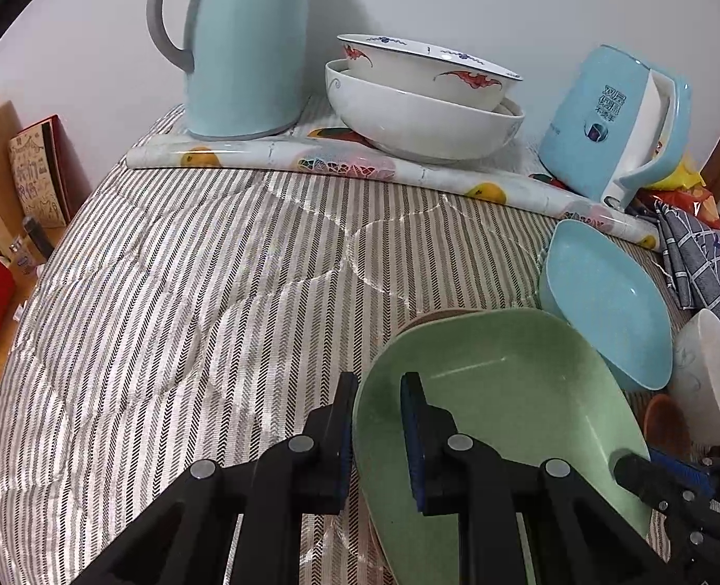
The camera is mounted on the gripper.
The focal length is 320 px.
<question>Report the point-to-point distance between the surface at (496,516) and the surface at (220,136). (in millimeters) Answer in a sentence.</question>
<answer>I'd say 331 millimeters.</answer>
<question>Report the point-to-point distance between the surface at (597,327) and the surface at (220,68). (in millimeters) Answer in a sentence.</question>
<answer>I'd say 378 millimeters.</answer>
<question>Report the point-to-point distance between the surface at (477,242) and the surface at (355,74). (in millimeters) Answer in a sentence.</question>
<answer>I'd say 179 millimeters.</answer>
<question>Work out how far the surface at (220,68) is from the camera's viewpoint. (in millimeters) Tell me briefly.</question>
<answer>210 millimeters from the camera.</answer>
<question>How much farther than the surface at (496,516) is the surface at (496,435) from the camera in millimeters? Tell me briefly.</question>
<answer>by 81 millimeters</answer>
<question>Can you tell me whether the surface at (355,74) or the surface at (597,327) is closer to the camera? Answer in a sentence.</question>
<answer>The closer one is the surface at (597,327).</answer>
